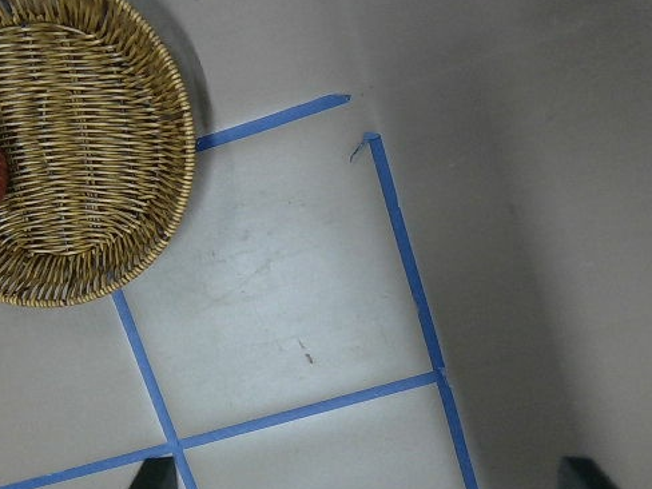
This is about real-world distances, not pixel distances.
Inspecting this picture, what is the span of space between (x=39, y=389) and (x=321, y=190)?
0.298 meters

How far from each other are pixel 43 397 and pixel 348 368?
0.265 m

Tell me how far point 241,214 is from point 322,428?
0.633 ft

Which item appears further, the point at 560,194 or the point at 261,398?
the point at 261,398

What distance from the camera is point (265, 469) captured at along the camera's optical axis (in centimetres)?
53.3

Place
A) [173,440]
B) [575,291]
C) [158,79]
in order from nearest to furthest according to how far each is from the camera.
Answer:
[158,79]
[575,291]
[173,440]

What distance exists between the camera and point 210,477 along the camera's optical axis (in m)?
0.537

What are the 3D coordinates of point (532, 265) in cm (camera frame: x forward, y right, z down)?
(49.0, 16.0, 1.6)

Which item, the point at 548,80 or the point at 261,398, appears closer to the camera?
the point at 548,80

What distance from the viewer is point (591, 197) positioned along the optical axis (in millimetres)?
478

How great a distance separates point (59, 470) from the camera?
1.781ft

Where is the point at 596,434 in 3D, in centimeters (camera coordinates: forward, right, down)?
(51.4, 22.3, 15.7)

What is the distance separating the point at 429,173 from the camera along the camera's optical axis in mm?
480

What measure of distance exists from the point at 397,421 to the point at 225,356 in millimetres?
154

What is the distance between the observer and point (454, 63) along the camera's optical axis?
1.522 ft

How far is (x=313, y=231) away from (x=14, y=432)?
321mm

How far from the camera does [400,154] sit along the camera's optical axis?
47.8 cm

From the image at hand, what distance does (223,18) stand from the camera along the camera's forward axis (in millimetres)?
464

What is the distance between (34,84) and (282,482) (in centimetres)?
38.2

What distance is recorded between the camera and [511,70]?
463mm

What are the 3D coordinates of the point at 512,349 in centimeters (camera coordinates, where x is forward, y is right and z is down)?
(50.3, 15.0, 8.5)

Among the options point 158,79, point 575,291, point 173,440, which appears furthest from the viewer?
point 173,440
